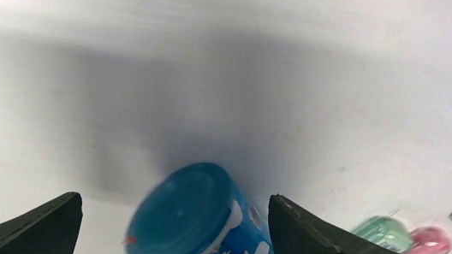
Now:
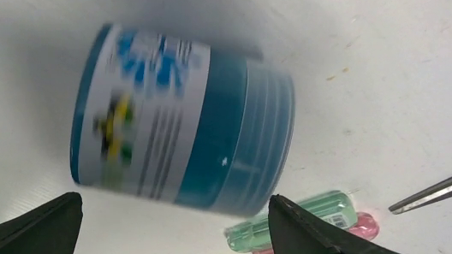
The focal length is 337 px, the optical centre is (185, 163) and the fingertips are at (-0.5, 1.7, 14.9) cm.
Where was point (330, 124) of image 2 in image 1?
[320, 169]
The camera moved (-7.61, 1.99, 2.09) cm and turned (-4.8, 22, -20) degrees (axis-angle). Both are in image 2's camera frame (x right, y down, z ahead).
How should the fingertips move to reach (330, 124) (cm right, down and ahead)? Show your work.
Match in image 1: (320, 169)
Lens distortion: small
Without the rotation = (320, 169) rotated by (4.8, -22, 20) degrees = (182, 163)
Shift in x = 182 - 330 = -148 px
Pixels from centre = 182 - 185 = -3 px
Depth = (focal length · move right - pixels from centre · move ahead) / shift = (337 · (-7.61) - (-3) · 2.09) / (-148) = (-2564.57 - (-6.27)) / (-148) = -2558.3 / (-148) = 17.3 cm
Right of the camera = (x - centre x) · depth / focal length = (330 - 185) · 17.3 / 337 = 7.4 cm
Down from the camera = (y - centre y) · depth / focal length = (124 - 163) · 17.3 / 337 = -2.0 cm
From the fingertips = (right, down, depth) - fingertips = (7.4, -2.0, 17.3) - (-0.5, 1.7, 14.9) = (7.9, -3.7, 2.4) cm
Between the fingers? no
